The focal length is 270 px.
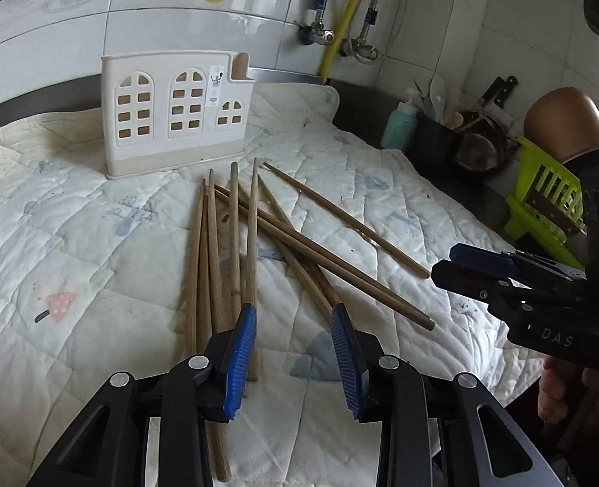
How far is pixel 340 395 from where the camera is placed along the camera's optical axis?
13.7cm

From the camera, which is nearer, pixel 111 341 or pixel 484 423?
pixel 484 423

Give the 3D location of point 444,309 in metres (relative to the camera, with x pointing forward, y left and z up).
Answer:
(0.206, -0.127, -0.058)

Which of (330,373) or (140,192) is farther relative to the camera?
(140,192)

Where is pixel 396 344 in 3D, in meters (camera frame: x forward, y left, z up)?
(0.171, -0.069, -0.071)

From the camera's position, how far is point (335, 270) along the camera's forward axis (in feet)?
0.648

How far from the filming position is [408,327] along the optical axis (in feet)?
0.607

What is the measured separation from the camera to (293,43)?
17.23 inches

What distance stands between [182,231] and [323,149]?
0.996 feet

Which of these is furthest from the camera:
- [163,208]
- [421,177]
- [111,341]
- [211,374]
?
[421,177]

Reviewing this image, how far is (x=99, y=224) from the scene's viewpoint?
0.191 m

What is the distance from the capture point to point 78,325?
0.122 m

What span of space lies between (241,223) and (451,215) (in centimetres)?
30.6

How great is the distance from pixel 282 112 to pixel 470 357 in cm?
51.5

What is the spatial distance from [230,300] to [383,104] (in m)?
0.663

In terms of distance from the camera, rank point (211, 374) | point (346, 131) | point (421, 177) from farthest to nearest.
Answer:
point (346, 131)
point (421, 177)
point (211, 374)

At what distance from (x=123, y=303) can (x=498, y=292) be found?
0.230 meters

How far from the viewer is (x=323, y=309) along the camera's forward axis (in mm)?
181

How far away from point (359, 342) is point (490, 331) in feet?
0.663

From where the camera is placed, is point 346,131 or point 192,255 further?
point 346,131

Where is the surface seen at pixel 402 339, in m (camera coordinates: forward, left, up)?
(0.175, -0.075, -0.069)

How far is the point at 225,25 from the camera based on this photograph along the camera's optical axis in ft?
1.120

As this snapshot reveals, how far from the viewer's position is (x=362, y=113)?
2.111 ft
